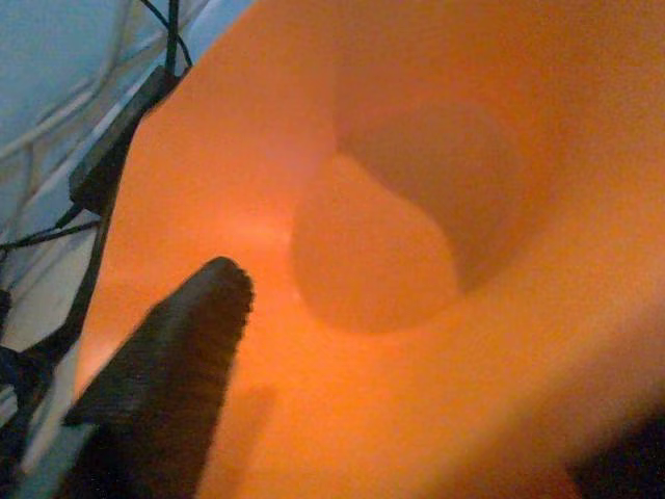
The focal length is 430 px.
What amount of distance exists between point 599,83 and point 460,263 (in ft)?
0.161

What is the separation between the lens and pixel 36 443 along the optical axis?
25.2 centimetres

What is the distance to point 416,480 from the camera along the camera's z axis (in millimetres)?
56

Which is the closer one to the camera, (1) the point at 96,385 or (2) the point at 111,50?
(1) the point at 96,385

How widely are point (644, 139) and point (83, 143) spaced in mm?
413

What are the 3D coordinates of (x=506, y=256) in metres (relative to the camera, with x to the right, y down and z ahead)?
(0.038, 0.001, 0.092)

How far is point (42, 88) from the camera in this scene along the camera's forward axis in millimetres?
334

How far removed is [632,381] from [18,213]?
1.532 feet

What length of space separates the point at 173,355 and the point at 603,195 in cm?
7.3

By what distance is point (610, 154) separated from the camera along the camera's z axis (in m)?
0.068

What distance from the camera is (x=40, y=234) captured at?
376 mm

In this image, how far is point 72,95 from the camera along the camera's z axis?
1.129 ft

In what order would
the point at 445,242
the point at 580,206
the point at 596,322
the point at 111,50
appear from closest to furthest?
the point at 596,322 → the point at 580,206 → the point at 445,242 → the point at 111,50

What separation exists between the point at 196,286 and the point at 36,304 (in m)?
0.361

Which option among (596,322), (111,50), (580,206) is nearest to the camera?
(596,322)

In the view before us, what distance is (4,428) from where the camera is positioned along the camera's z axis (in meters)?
0.254

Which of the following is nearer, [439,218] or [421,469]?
[421,469]

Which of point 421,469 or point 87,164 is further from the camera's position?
point 87,164

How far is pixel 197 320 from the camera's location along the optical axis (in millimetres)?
72

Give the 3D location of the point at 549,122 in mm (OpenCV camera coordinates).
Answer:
(47, -29, 91)

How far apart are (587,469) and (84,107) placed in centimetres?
41.4

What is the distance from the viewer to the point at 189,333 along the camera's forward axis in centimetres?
7.0

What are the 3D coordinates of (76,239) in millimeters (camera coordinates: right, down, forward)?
(-229, -12, 367)
